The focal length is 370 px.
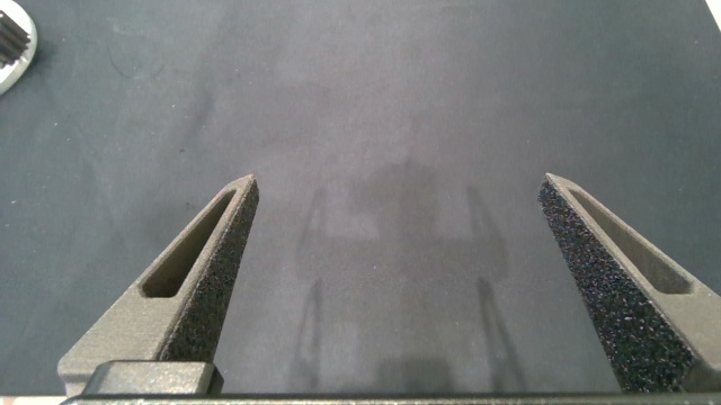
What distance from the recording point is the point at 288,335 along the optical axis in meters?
0.218

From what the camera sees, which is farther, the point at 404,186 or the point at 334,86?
the point at 334,86

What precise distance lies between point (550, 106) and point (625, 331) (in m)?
0.229

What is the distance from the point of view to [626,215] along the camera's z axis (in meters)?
0.238

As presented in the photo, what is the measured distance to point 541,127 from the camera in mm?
265

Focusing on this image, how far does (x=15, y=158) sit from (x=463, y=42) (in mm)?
361

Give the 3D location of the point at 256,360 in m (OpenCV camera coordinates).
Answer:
(-0.064, 0.093, 0.214)

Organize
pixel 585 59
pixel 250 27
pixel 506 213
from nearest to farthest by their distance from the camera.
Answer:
pixel 506 213 → pixel 585 59 → pixel 250 27

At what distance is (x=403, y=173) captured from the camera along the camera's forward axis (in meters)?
0.256

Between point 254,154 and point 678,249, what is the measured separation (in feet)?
0.944

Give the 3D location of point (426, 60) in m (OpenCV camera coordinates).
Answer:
(0.049, -0.115, 0.293)

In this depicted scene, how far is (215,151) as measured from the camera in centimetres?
26.9

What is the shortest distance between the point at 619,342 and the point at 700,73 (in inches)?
11.96

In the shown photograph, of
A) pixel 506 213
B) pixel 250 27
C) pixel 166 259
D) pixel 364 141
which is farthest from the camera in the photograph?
pixel 250 27

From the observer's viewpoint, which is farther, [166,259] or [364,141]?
[364,141]

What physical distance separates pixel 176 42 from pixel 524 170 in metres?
0.304

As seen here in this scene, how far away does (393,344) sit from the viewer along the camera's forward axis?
8.43 inches

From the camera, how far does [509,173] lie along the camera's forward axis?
25.2cm

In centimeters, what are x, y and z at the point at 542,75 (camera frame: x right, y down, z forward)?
(13.7, -9.9, 28.2)

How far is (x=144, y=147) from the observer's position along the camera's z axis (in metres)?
0.274

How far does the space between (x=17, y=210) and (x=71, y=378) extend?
27.9 cm

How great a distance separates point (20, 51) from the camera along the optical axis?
302 mm

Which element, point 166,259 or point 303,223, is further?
point 303,223
